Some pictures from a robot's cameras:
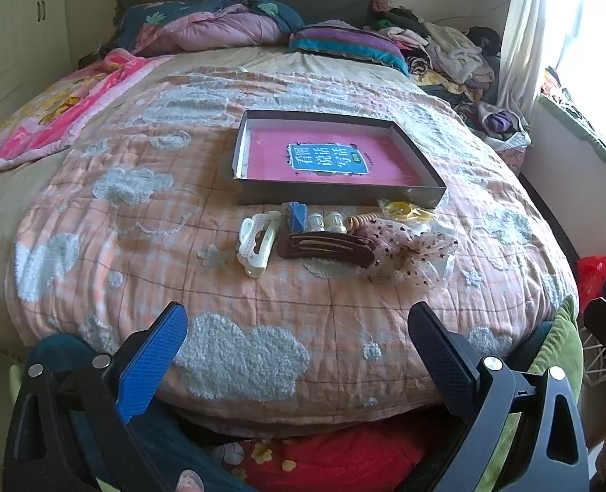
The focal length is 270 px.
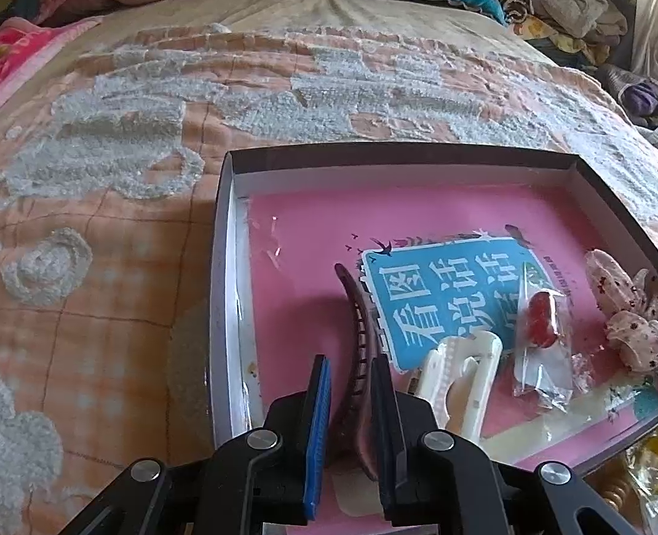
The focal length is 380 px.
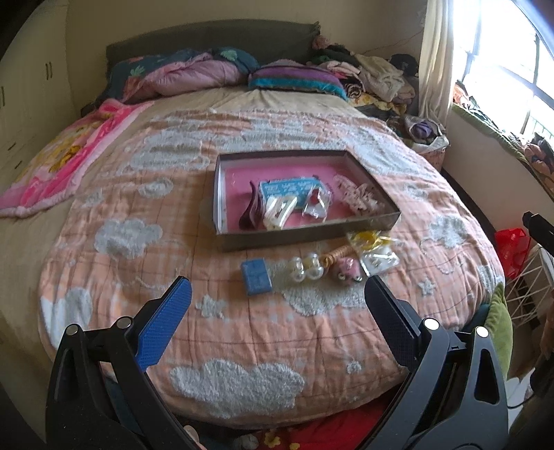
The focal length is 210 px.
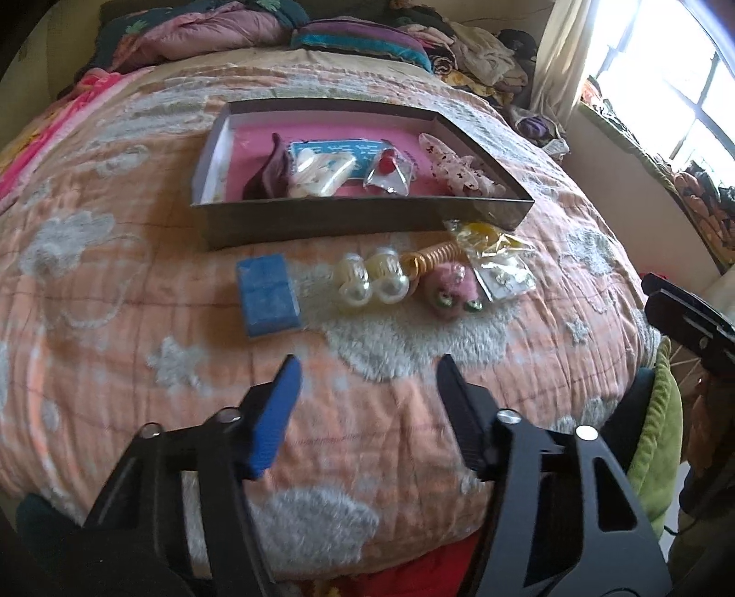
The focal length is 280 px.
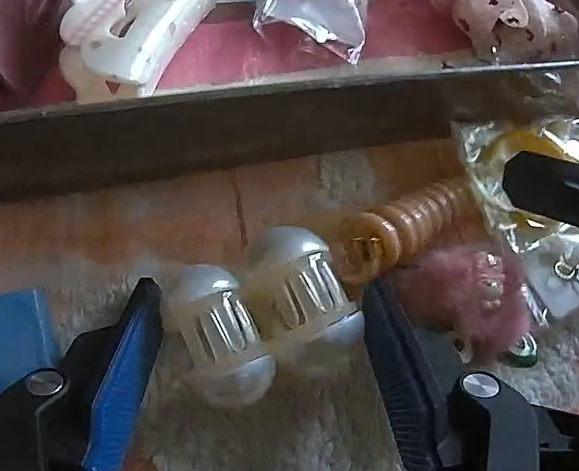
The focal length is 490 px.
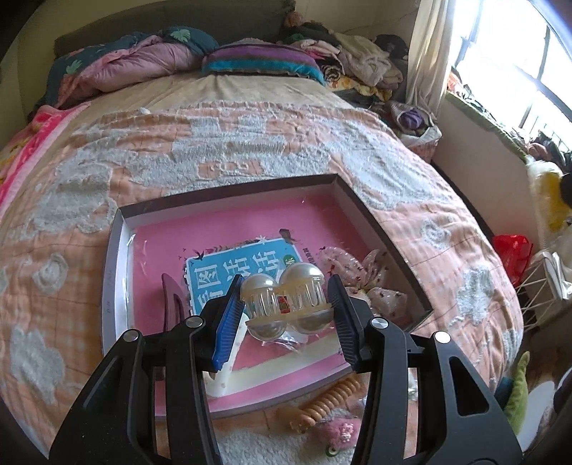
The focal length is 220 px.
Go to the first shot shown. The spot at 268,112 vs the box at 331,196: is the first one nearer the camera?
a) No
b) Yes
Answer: a) No
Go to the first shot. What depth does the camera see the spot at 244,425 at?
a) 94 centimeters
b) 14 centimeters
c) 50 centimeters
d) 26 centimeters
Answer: d) 26 centimeters
